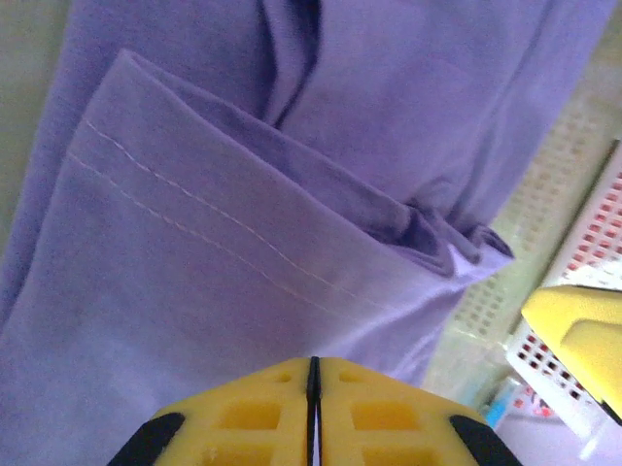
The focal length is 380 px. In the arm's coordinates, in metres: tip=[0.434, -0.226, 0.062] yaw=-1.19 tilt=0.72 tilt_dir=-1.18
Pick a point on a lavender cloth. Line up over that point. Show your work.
Lavender cloth: pixel (251, 206)
Where the gripper would land: (275, 316)
Error right in the image ≈ -0.002 m
Error up in the image ≈ 0.033 m
Image right, in the arm's axes = (cos(yaw), sin(yaw)) = (cos(-1.19), sin(-1.19)) = (0.372, -0.928)
Image up, in the arm's axes = (-sin(yaw), cos(yaw)) = (0.928, 0.372)
Move = error right * image right + error up * image up = -0.002 * (0.372, -0.928) + 0.033 * (0.928, 0.372) = (0.030, 0.014) m
Target = tip + move = (0.434, -0.226) + (0.030, 0.014) = (0.464, -0.212) m
Length of the move = sqrt(0.030^2 + 0.014^2) = 0.033 m
Lined up to begin with (within 0.02 m)? 0.033 >= 0.02, so no
